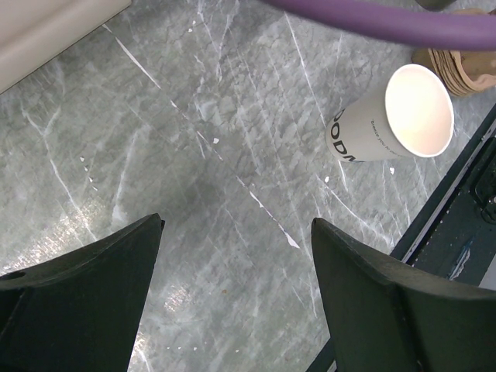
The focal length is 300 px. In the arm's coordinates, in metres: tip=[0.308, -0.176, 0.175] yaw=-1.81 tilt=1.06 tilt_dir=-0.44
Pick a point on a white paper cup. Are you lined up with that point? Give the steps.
White paper cup: at (411, 94)
Spot straight below the gripper: (184, 227)
Gap right in the picture ≈ 0.201 m
Gap up in the picture ≈ 0.133 m
Picture right, in the arm's axes = (cos(yaw), sin(yaw)) = (cos(-1.81), sin(-1.81)) = (-0.237, -0.972)
Picture up, in the arm's axes = (-sin(yaw), cos(yaw)) = (0.972, -0.237)
Move = gap right · picture right + gap up · picture up = 0.201 · (-0.237, -0.972) + 0.133 · (0.972, -0.237) = (0.082, -0.227) m
New position = tip + move = (0.308, -0.176) + (0.082, -0.227) = (0.390, -0.403) m
Distance to move = √(0.082² + (-0.227)²) = 0.241 m
Lined up (within 0.02 m)? 0.241 ≥ 0.02, so no
